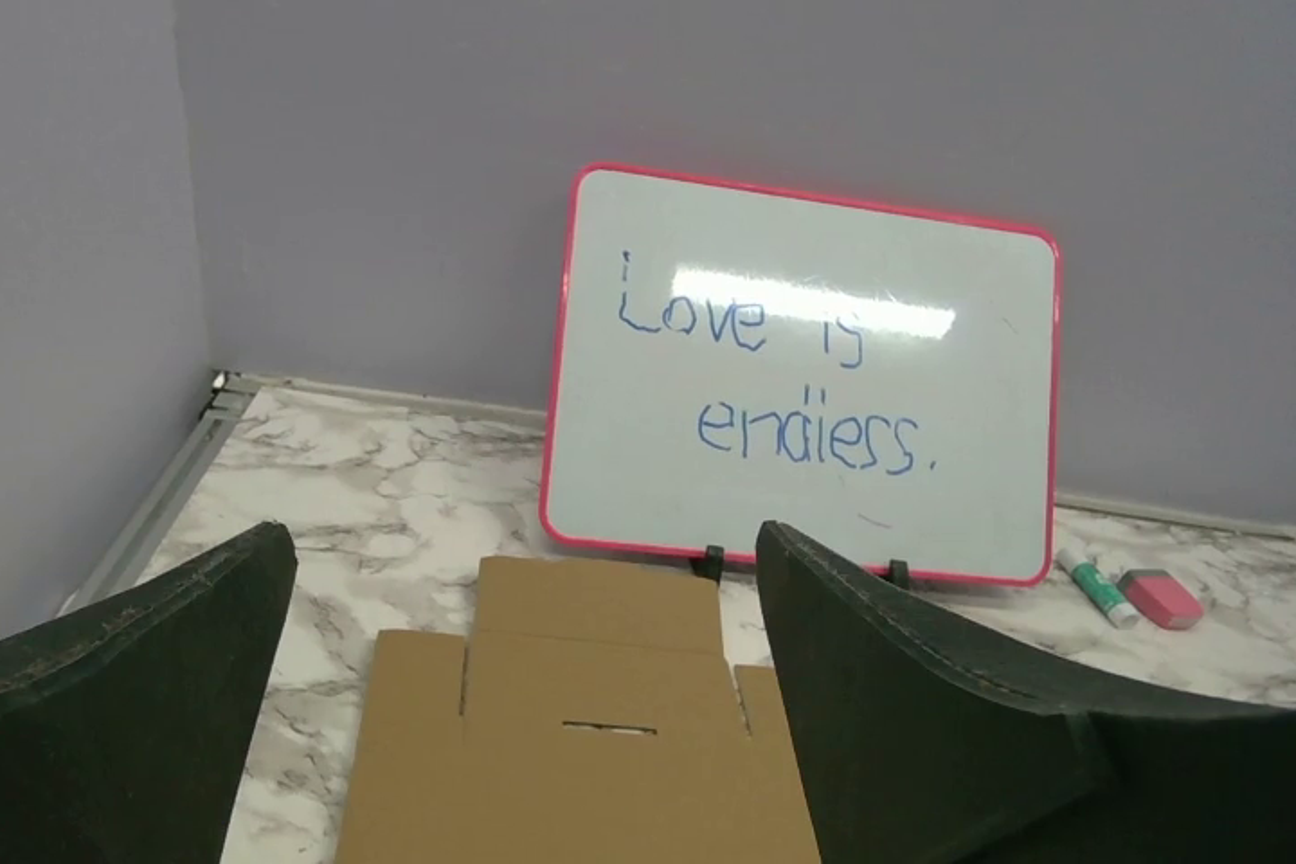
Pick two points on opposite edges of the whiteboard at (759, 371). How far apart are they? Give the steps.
True size ≈ 41.3 cm
Edges: (557, 352), (1054, 399)
Apparent size = √((1054 - 557)² + (399 - 352)²) = 499 px
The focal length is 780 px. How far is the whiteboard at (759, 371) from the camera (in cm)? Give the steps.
Distance = focal length · true size / apparent size = 780 · 41.3 / 499 = 64.6 cm
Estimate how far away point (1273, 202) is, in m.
0.645
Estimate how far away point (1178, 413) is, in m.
0.762
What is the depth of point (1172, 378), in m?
0.741
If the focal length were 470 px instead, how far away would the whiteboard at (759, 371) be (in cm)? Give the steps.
Distance = focal length · true size / apparent size = 470 · 41.3 / 499 = 38.9 cm
